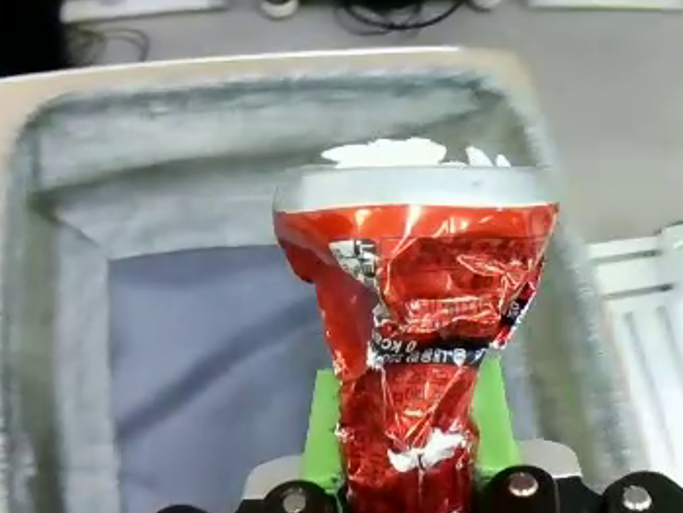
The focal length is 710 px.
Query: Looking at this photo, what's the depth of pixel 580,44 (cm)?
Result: It's roughly 158.8 cm from the lens.
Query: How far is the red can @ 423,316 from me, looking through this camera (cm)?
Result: 10.3 cm, roughly.
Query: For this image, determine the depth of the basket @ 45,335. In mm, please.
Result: It's about 283 mm away.
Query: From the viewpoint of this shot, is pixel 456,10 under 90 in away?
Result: Yes
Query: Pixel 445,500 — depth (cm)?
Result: 10.9 cm.
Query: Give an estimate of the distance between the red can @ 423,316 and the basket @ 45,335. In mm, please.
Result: About 227 mm apart.
